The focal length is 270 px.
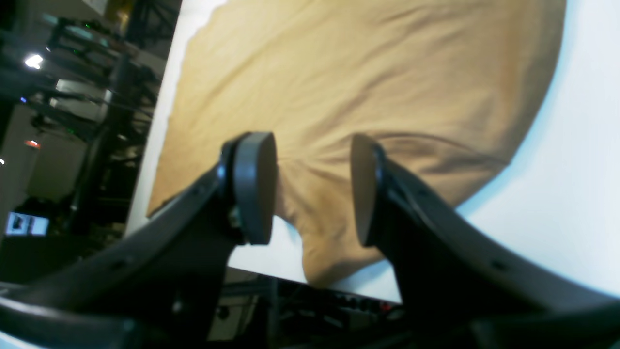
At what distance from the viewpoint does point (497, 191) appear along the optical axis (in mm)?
128

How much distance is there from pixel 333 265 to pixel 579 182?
0.128 meters

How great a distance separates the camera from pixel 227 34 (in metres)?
0.447

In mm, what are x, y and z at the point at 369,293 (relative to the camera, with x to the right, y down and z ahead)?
(36, 71, 160)

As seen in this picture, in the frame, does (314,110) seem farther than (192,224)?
Yes

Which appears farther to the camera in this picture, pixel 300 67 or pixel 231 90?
pixel 231 90

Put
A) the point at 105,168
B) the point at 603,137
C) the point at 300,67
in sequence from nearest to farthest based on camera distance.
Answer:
the point at 603,137 < the point at 300,67 < the point at 105,168

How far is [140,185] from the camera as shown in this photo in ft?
2.131

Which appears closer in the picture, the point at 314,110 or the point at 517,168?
the point at 517,168

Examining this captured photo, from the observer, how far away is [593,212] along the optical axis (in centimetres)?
10.3

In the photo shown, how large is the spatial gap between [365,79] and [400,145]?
6.8cm

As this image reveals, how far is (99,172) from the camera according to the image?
32.09 inches

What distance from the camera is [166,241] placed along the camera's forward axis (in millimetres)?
63

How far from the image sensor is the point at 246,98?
34.1cm

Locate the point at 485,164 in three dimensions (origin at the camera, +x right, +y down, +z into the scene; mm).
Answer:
(86, -5, 130)

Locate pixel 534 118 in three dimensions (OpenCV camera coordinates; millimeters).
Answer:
(105, -27, 124)

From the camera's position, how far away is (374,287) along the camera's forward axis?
6.27 inches

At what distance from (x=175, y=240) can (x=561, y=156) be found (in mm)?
151

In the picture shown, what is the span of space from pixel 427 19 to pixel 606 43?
95mm

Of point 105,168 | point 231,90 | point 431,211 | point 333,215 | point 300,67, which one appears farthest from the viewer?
point 105,168

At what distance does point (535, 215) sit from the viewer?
11.5 cm

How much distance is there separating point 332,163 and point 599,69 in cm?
14.6

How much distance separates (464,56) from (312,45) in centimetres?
15.4
